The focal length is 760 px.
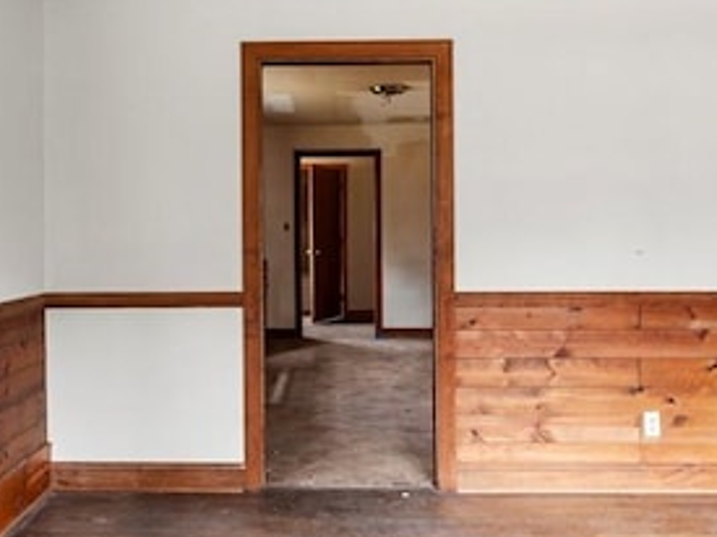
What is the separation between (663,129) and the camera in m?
3.56

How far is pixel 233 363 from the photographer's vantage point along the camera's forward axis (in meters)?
3.54

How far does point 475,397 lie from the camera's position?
3.57 metres

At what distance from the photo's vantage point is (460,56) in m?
3.48

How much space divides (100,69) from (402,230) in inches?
208

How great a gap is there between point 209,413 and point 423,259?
5071mm

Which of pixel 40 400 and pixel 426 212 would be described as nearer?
pixel 40 400

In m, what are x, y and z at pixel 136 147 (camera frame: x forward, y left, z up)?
(3.46, 1.04, 0.57)

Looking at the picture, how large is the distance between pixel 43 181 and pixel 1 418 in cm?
109

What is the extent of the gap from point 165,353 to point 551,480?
1.86 m

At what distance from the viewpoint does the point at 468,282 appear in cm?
356

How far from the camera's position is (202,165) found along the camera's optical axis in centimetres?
347

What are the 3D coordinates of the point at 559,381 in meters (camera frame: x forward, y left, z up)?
(3.58, -0.91, -0.51)

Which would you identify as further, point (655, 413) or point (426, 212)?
point (426, 212)

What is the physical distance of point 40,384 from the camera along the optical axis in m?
3.42

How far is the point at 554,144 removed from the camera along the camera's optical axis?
11.6 feet

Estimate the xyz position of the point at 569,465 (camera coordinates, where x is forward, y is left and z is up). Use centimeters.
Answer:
(357, -95, -88)

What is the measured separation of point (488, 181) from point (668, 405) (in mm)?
1302

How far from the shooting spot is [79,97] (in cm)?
343

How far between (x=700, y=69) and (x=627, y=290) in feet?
3.53
